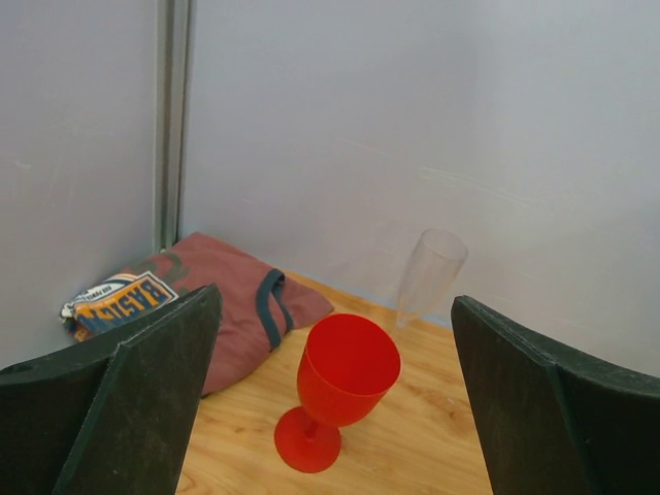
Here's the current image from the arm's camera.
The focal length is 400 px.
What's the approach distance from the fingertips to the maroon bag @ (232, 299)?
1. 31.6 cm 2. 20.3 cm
2
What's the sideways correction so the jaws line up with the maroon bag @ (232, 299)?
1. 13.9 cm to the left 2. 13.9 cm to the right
1
